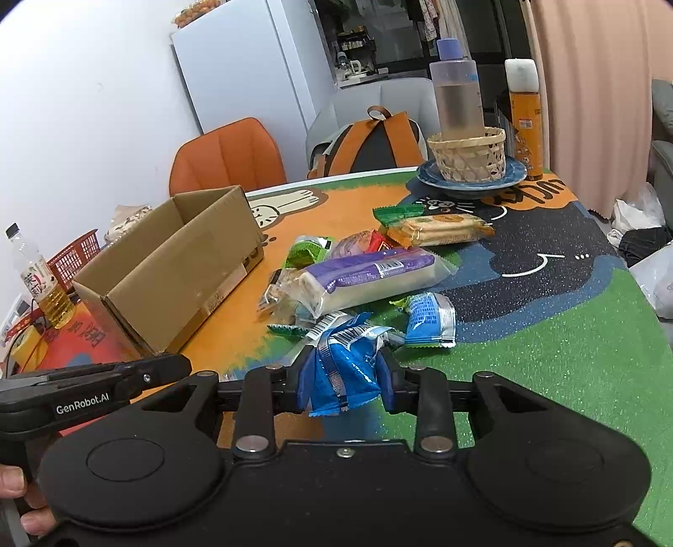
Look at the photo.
For the point at (439, 22) and the point at (240, 161), how much farther from the camera is the first? Answer in inches. A rough figure will do. Spell it out.

Twenty-three inches

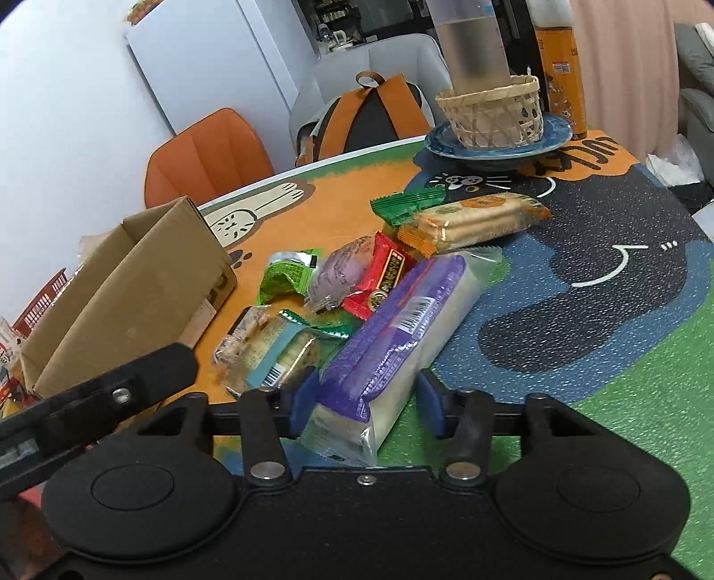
For the point at (529, 361) and the point at (317, 569), how much farther from the camera is the first? Answer in inches. A rough figure will do. Spell it out.

Five inches

